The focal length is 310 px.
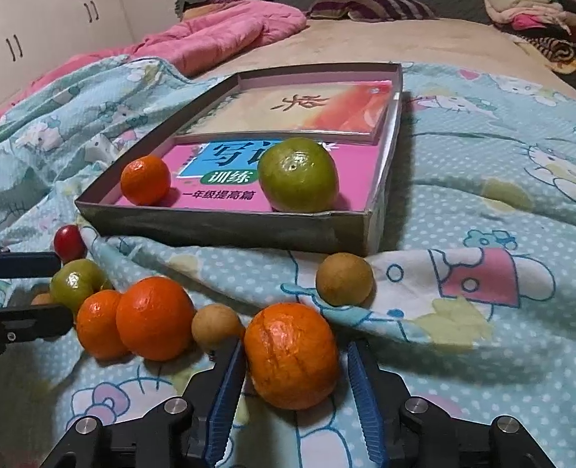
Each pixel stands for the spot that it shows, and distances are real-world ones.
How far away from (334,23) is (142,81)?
3.400ft

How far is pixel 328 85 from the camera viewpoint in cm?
33.7

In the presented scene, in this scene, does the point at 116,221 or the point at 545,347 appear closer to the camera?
the point at 545,347

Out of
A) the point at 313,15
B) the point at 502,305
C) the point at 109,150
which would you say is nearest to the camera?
the point at 502,305

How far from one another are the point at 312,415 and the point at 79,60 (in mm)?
1314

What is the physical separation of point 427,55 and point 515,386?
0.604 m

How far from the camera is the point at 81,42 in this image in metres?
1.797

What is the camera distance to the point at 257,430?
0.103 metres

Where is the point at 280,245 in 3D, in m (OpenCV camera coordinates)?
(-0.003, 0.006, 0.150)

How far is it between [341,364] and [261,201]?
0.118 metres

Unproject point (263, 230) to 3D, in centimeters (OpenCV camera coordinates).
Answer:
(-1.2, -0.1, 14.6)

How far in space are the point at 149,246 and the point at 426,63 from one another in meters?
0.425

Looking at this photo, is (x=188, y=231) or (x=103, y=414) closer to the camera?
(x=103, y=414)

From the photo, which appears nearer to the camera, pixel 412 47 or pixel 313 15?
pixel 412 47

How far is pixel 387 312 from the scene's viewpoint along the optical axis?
11.8 cm

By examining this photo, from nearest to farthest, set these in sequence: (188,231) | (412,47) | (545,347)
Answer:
(545,347) → (188,231) → (412,47)

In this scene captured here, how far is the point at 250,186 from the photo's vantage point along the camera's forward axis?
217 millimetres

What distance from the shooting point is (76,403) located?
0.117 metres

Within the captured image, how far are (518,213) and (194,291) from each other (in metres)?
0.191

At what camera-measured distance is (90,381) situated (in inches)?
5.05

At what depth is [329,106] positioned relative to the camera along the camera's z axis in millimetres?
284

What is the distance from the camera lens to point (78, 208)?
0.679 feet

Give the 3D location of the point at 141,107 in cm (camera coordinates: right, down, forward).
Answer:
(-26.3, -23.5, 48.6)
